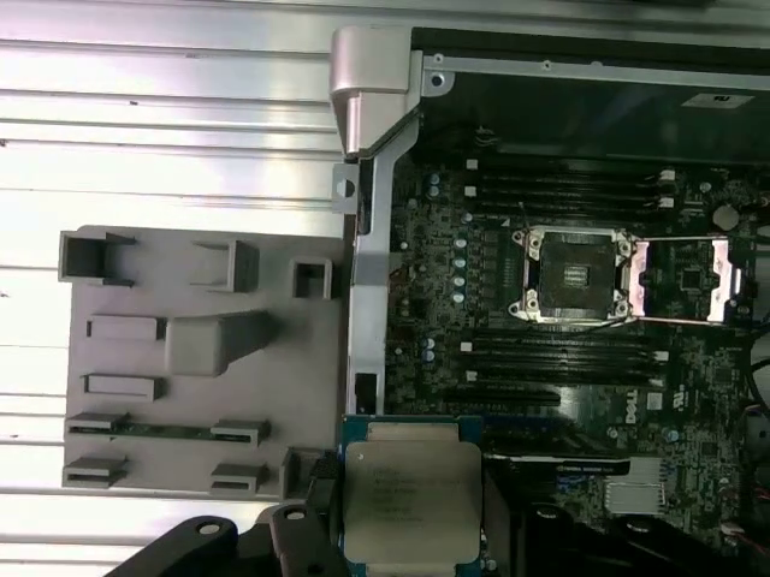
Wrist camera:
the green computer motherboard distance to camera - 37 centimeters
